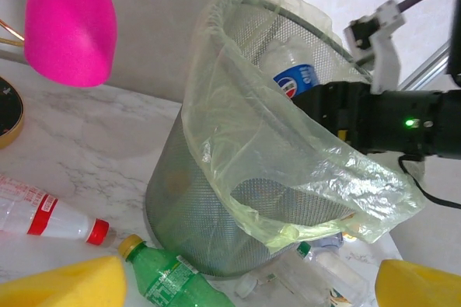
Were the wrist camera rolled upside down about its lens axis, would the red-capped bottle near (47, 219) show up to the left or right of the green bottle near (179, 292)?
=> Right
In a top-to-bottom list of what's in the photo, would the green bottle near (179, 292) be placed after the red-capped bottle near (47, 219)?
=> Yes
Seen from the camera, is the motion right or left when the hand shifts sideways from where the red-capped bottle near (47, 219) is to where the green bottle near (179, 292) is?
=> Right
